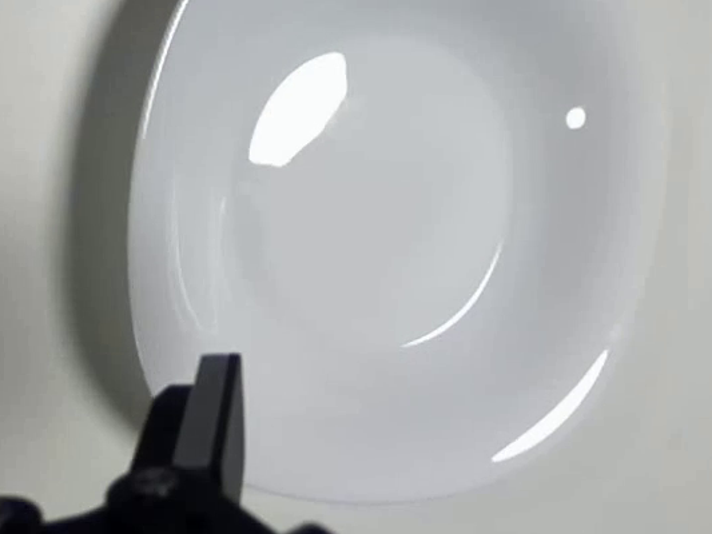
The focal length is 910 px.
**Question:** What's the distance to the surface at 221,6 from the camera position (centimetres)? Leave out the unit.
**Answer:** 28.2

**Question:** Give the depth of the plate near 378,186 relative to the camera. Measure in centimetres. Leave out the unit.
**Answer:** 34.4

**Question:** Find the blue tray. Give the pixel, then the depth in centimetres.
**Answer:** not visible

